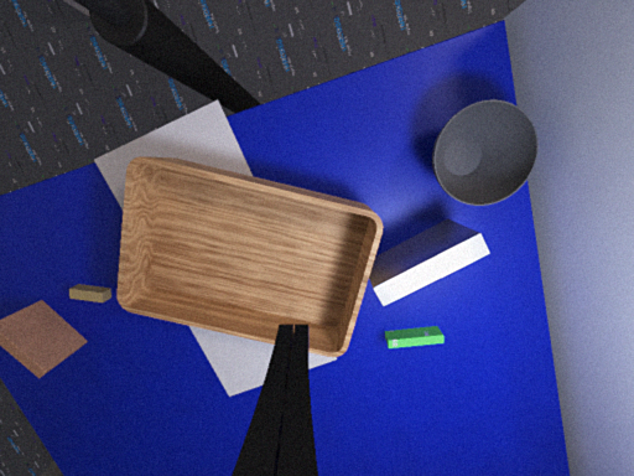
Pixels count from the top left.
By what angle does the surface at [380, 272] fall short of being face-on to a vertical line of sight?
About 90°
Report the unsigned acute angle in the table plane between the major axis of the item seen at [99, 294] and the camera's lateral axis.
About 8°
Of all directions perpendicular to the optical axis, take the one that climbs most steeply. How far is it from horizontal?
About 14°
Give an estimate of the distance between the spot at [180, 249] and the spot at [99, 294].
About 17.7 centimetres
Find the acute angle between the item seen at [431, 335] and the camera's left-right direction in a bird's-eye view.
About 8°
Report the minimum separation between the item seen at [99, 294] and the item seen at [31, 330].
About 7.0 centimetres
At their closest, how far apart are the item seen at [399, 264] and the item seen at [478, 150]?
About 3.4 centimetres
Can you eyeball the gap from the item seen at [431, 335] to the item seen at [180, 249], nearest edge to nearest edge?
About 8.3 centimetres
